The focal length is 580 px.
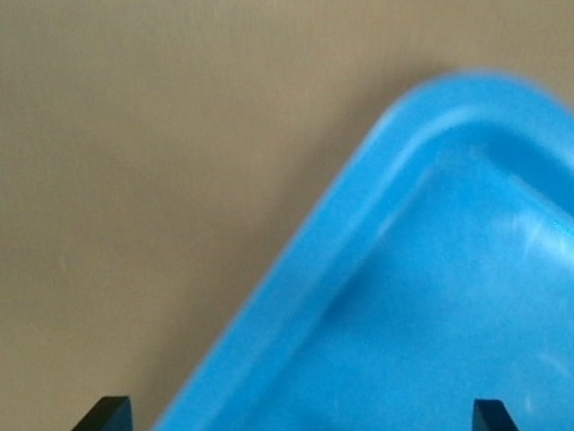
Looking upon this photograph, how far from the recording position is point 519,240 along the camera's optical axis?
19.7 centimetres

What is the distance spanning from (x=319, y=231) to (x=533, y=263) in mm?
80

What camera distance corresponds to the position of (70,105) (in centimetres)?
22.2

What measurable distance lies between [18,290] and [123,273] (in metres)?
0.044

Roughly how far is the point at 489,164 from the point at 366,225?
52mm

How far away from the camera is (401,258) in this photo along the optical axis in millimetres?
205

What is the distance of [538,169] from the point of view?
18.0cm

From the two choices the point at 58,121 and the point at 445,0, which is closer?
the point at 445,0

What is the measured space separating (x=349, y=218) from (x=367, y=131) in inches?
1.62

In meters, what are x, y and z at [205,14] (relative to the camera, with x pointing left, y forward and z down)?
(0.029, 0.209, -0.072)

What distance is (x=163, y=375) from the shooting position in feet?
0.751

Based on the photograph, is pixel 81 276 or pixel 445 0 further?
pixel 81 276

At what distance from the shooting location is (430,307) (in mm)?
205

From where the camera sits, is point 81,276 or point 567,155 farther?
point 81,276

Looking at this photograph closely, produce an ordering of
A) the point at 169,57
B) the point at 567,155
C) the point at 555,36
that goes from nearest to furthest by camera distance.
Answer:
the point at 567,155 < the point at 555,36 < the point at 169,57

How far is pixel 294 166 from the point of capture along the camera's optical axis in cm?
21.0

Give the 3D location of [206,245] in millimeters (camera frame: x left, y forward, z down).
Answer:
(30, 219, 11)

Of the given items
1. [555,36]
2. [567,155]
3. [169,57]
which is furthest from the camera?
[169,57]

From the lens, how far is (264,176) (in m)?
0.212

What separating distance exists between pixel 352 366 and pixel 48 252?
124 mm

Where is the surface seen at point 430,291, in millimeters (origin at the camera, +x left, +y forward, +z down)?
(-52, 205, 27)

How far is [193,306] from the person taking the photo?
223mm
